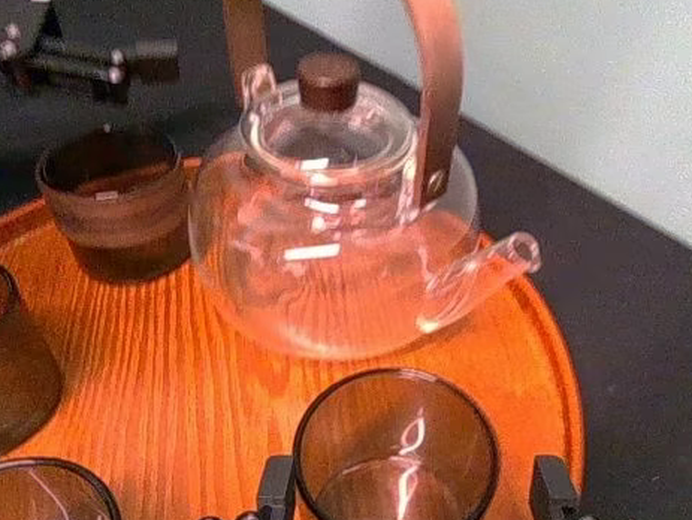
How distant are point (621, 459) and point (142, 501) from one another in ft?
0.665

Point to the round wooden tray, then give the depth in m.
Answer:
(198, 393), 0.275 m

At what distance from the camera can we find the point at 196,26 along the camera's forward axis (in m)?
0.633

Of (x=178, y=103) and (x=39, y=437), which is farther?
(x=178, y=103)

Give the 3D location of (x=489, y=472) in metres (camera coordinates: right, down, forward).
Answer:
(0.045, 0.067, 0.178)

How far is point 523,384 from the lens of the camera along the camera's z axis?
273mm

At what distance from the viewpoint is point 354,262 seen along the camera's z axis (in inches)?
9.79

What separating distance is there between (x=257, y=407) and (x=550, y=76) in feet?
0.989

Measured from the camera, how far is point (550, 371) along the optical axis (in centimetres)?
27.7

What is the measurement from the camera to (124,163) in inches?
13.80

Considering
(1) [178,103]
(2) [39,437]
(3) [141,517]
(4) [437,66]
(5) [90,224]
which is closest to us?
(4) [437,66]

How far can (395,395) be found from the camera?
8.41 inches

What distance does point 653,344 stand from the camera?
29.5cm

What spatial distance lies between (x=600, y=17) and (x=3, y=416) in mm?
383

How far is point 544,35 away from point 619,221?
0.450 ft

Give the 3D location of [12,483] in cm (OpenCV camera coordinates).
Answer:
(-10.3, 7.0, 18.6)

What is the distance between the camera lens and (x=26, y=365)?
0.249m

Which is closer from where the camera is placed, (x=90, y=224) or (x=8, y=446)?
(x=8, y=446)
